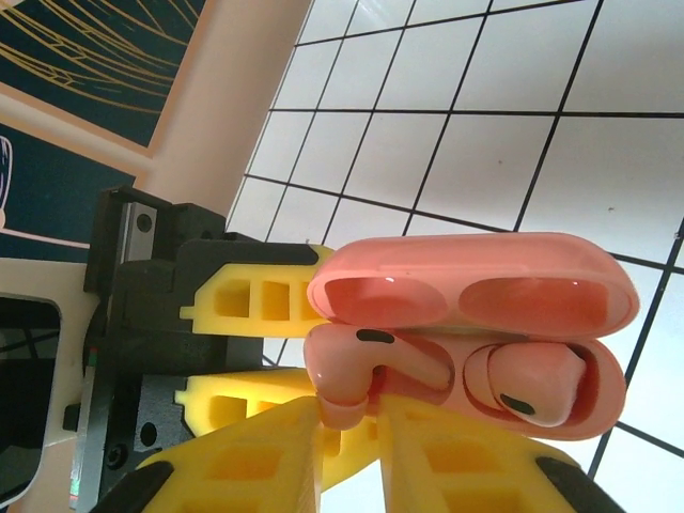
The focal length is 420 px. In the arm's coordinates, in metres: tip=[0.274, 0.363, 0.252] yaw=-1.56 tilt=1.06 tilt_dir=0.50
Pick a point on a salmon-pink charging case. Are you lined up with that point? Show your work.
Salmon-pink charging case: at (549, 288)
Going straight down, the gripper lands at: (351, 416)
Offset right in the image ~ 0.044 m
Offset up in the image ~ 0.021 m
Image right, in the arm's axes = (cos(yaw), sin(yaw)) = (cos(-1.56), sin(-1.56)) = (0.011, -1.000)
Image up, in the arm's axes = (-sin(yaw), cos(yaw)) = (1.000, 0.011)
Move = offset right * image right + offset up * image up = 0.044 * (0.011, -1.000) + 0.021 * (1.000, 0.011) = (0.021, -0.044) m
New position = tip + move = (0.274, 0.363) + (0.021, -0.044) = (0.295, 0.319) m
Length of the move = sqrt(0.021**2 + (-0.044)**2) = 0.049 m
Lined up (within 0.02 m)? 0.049 >= 0.02, so no
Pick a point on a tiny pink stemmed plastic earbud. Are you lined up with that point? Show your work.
Tiny pink stemmed plastic earbud: at (343, 355)
Going straight down, the gripper lands at: (351, 416)
Offset right in the image ~ 0.006 m
Offset up in the image ~ 0.011 m
Image right, in the arm's axes = (cos(yaw), sin(yaw)) = (cos(-1.56), sin(-1.56)) = (0.011, -1.000)
Image up, in the arm's axes = (-sin(yaw), cos(yaw)) = (1.000, 0.011)
Move = offset right * image right + offset up * image up = 0.006 * (0.011, -1.000) + 0.011 * (1.000, 0.011) = (0.011, -0.006) m
New position = tip + move = (0.274, 0.363) + (0.011, -0.006) = (0.285, 0.357) m
Length of the move = sqrt(0.011**2 + (-0.006)**2) = 0.013 m
Lined up (within 0.02 m)? 0.013 < 0.02, so yes
